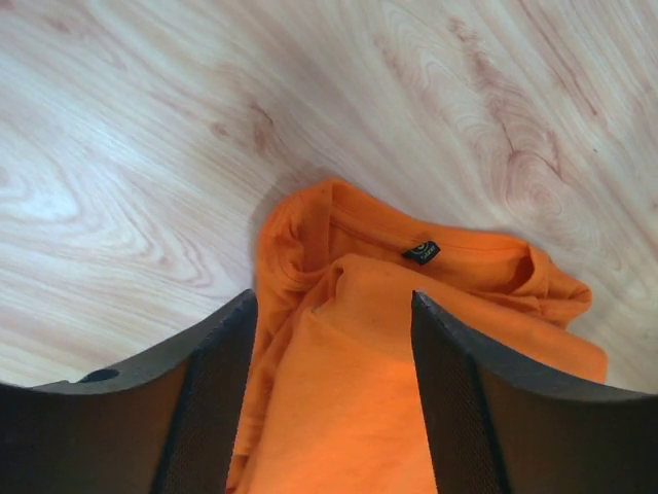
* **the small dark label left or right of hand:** Right
